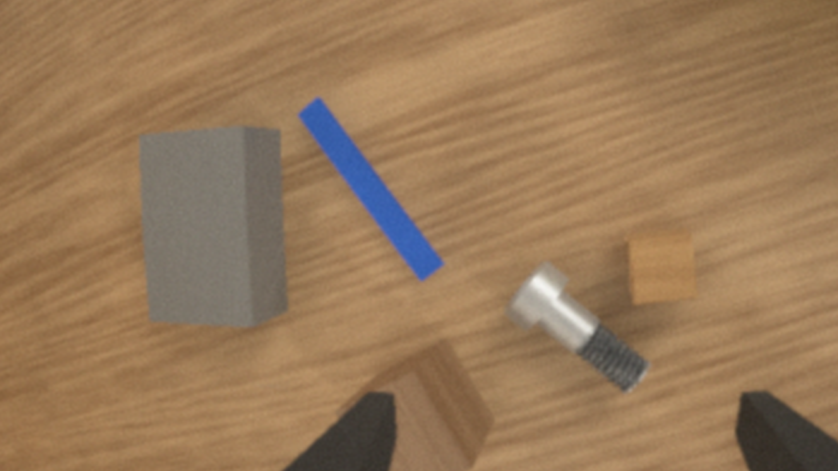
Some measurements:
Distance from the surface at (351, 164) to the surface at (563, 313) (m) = 0.100 m
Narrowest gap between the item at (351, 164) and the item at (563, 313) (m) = 0.029 m
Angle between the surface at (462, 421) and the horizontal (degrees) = 90°
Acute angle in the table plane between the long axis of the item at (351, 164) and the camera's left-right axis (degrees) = 51°
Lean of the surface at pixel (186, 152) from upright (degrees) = 90°
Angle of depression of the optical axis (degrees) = 74°
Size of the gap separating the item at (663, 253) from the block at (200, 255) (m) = 0.137 m
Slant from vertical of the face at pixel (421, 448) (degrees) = 90°
